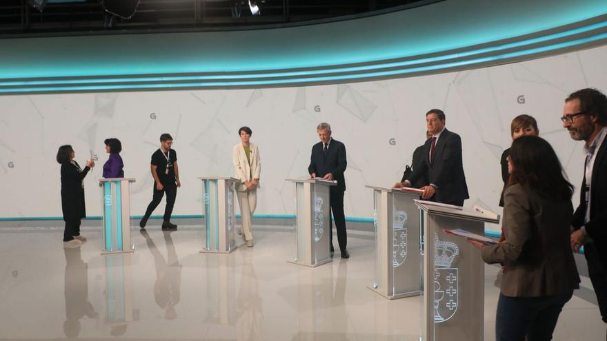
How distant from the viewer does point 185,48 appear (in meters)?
8.94

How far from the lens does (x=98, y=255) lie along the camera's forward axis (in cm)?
619

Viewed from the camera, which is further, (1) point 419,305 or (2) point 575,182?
(2) point 575,182

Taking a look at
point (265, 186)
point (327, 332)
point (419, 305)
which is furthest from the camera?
point (265, 186)

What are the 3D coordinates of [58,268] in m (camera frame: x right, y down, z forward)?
(-2.73, 1.09, 5.50)

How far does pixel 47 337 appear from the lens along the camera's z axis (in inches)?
133

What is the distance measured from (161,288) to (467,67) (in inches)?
194

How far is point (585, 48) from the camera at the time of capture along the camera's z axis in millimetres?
5383

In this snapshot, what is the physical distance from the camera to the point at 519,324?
2.12 meters

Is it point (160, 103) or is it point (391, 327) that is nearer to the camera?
point (391, 327)

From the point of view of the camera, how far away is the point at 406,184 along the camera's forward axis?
462 cm

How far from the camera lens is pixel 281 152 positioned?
884cm

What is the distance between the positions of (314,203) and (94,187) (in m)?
5.32

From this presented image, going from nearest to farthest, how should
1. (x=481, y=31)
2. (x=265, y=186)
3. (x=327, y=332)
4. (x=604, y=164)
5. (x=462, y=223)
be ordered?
(x=604, y=164)
(x=462, y=223)
(x=327, y=332)
(x=481, y=31)
(x=265, y=186)

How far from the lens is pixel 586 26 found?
539 cm

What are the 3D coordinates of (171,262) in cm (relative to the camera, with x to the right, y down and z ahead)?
(-154, 107, 576)

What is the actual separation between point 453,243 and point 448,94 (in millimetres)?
4665

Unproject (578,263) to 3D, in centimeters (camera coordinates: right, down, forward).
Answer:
(288, 98, 519)

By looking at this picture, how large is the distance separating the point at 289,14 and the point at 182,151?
3170mm

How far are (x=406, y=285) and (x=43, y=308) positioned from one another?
120 inches

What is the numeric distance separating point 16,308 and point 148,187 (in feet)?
16.9

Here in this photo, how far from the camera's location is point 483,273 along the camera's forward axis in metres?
2.88

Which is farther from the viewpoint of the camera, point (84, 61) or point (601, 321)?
point (84, 61)
